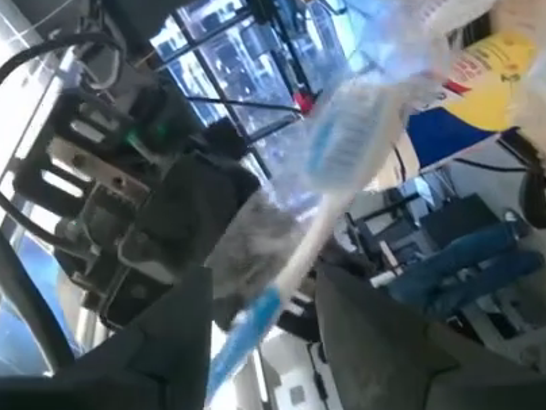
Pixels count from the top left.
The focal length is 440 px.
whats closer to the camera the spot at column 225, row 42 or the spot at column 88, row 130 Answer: Of the spot at column 225, row 42 and the spot at column 88, row 130, the one in front from the camera's view is the spot at column 88, row 130.
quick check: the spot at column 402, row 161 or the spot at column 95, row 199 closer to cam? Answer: Comparing the spot at column 402, row 161 and the spot at column 95, row 199, the smaller distance from the camera belongs to the spot at column 95, row 199.
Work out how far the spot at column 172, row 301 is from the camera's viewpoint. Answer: The photo places the spot at column 172, row 301 at a depth of 8.2 cm.
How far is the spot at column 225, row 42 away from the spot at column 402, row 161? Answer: Straight-line distance, the spot at column 225, row 42 to the spot at column 402, row 161: 418.7 cm.
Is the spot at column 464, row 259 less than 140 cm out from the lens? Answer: no
